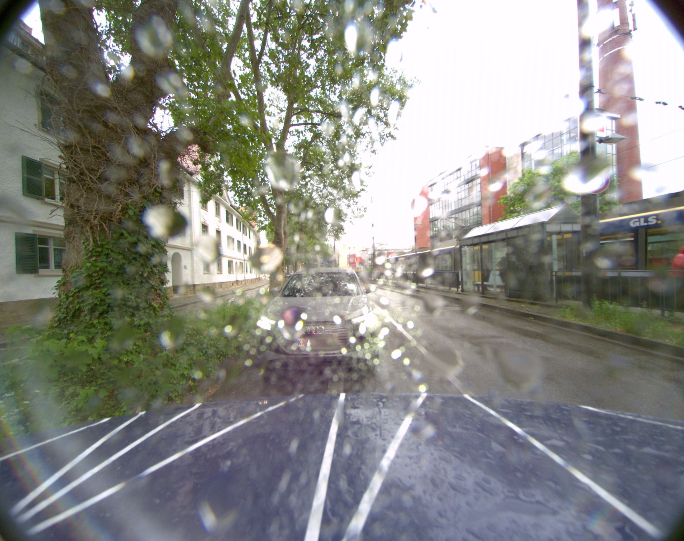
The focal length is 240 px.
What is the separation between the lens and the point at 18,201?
890 cm

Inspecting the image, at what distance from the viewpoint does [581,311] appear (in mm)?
6471

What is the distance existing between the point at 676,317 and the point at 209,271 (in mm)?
26621

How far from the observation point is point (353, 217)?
1862 centimetres

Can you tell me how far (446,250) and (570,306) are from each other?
10398mm

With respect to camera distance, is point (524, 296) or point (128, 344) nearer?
point (128, 344)

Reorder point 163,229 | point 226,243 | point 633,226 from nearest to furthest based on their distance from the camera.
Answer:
point 163,229 < point 633,226 < point 226,243

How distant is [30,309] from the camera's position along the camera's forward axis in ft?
29.8

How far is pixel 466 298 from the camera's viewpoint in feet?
35.7

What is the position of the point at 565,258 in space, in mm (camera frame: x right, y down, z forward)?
(7134, -468, 7698)

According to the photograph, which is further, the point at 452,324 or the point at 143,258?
the point at 452,324

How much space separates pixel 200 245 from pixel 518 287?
74.9 feet

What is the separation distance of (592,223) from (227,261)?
96.4 ft

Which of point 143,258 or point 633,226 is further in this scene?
point 633,226

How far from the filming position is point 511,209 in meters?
27.1

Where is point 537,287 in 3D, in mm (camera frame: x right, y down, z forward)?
(6440, 465, 7979)

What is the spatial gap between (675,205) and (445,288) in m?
7.97

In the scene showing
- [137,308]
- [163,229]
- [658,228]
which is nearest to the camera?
[137,308]

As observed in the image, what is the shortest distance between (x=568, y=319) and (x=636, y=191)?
37.8 meters

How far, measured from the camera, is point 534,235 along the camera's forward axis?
26.0ft

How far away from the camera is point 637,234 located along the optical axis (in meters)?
7.41

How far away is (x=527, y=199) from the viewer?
25301 mm

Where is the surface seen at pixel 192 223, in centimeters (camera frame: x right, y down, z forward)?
(-1258, -412, 2003)
